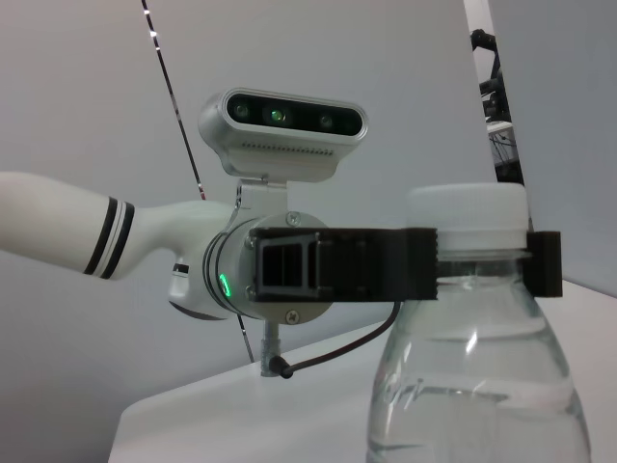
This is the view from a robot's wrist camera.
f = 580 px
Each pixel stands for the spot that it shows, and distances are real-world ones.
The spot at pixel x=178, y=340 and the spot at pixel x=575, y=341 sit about 47.0 cm from each other.
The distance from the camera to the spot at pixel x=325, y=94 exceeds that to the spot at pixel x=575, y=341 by 12.8 cm.
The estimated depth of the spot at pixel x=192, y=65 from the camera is 70.3 cm.
